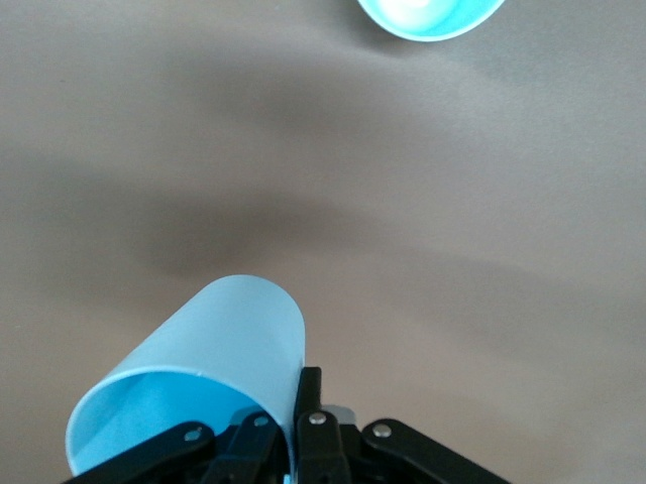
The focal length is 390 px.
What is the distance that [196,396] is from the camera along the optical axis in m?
0.179

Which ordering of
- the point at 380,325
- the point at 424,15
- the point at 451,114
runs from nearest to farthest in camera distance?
the point at 424,15, the point at 451,114, the point at 380,325

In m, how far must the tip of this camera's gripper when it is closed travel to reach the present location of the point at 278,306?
0.035

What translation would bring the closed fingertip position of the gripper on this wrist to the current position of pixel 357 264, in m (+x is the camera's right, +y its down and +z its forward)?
(0.036, -0.043, 0.148)

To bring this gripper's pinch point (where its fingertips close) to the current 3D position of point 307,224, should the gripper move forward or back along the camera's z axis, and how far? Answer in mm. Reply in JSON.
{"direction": "forward", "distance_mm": 140}

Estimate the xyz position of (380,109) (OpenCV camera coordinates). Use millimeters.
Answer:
(37, -92, 266)

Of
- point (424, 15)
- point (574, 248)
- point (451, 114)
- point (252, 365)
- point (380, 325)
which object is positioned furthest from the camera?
point (380, 325)

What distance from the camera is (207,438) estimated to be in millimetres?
108

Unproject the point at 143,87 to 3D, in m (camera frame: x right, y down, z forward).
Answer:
(-0.131, -0.113, 0.280)

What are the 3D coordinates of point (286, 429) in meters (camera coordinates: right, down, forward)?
(-0.012, 0.056, 0.118)

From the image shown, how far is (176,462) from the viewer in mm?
99

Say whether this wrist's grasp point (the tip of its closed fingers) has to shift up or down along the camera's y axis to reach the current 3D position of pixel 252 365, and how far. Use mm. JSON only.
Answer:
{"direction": "up", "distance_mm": 21}

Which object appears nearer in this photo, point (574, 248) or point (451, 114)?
point (451, 114)

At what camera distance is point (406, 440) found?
105 millimetres

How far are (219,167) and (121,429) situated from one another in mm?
197

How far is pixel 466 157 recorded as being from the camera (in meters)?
0.270

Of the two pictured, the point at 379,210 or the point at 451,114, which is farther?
the point at 379,210

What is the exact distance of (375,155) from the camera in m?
0.278

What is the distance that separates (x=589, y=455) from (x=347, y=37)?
0.412 m

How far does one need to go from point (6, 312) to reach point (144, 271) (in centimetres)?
16.4

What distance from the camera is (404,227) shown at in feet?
0.969

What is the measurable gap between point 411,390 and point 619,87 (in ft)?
0.909

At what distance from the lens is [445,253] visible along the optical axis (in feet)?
0.980

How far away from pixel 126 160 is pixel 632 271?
391 millimetres

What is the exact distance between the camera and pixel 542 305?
304mm

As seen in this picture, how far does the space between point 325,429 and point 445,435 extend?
306 millimetres
